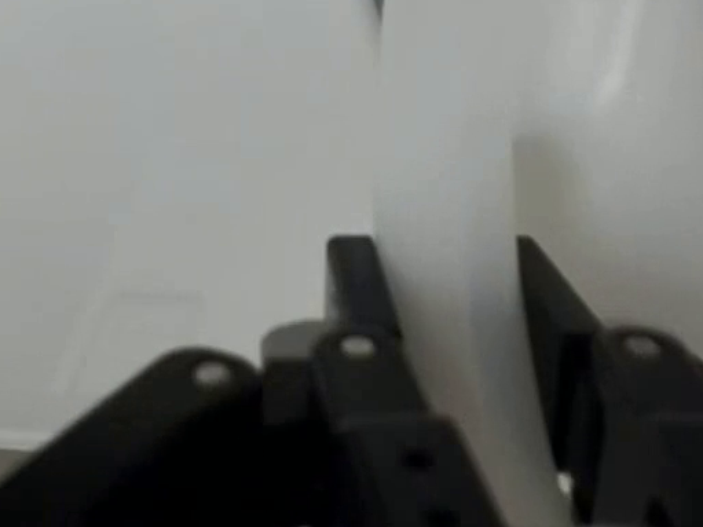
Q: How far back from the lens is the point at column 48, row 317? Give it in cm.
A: Around 71.6 cm.
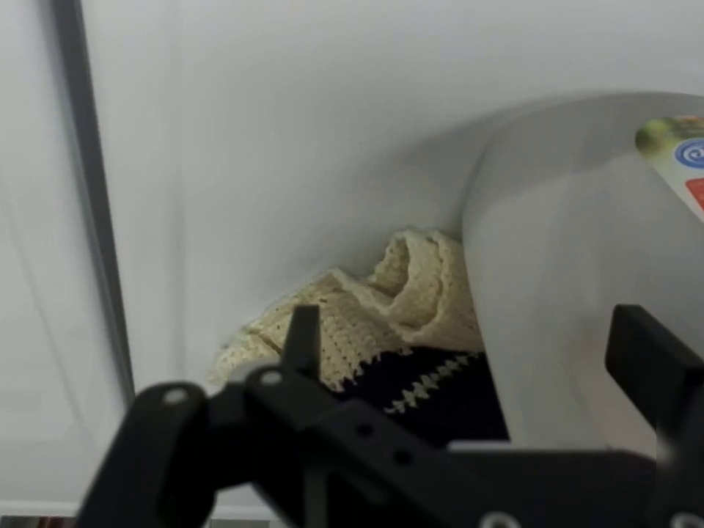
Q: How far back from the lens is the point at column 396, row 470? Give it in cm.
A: Around 8.2 cm.
